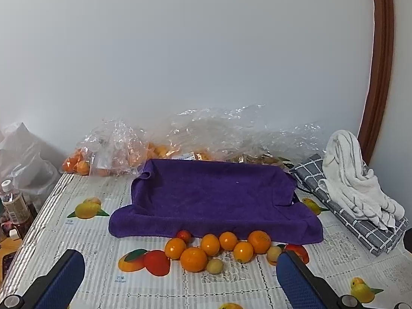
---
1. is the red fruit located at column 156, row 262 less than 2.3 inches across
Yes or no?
yes
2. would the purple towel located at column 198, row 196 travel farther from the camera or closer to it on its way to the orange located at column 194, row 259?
closer
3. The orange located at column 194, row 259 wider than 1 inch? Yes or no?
yes
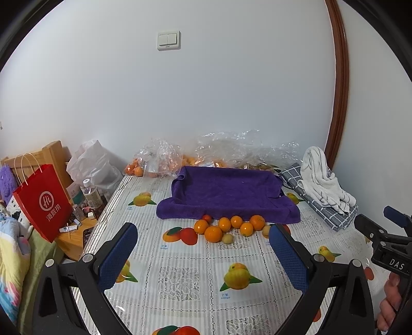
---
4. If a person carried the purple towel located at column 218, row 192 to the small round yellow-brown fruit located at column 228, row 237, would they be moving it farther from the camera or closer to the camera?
closer
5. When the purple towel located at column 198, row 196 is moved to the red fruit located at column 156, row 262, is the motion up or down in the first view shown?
down
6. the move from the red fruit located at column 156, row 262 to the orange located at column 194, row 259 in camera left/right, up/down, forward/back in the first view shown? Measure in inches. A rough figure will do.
right by 2 inches, up by 0 inches, back by 1 inch
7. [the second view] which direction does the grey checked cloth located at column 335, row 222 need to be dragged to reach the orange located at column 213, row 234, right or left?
left
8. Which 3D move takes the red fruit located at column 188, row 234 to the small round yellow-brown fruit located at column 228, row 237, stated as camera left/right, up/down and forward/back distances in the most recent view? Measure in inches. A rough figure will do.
right by 4 inches, down by 0 inches, back by 1 inch
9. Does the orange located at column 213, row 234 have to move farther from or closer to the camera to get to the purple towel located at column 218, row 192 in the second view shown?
farther
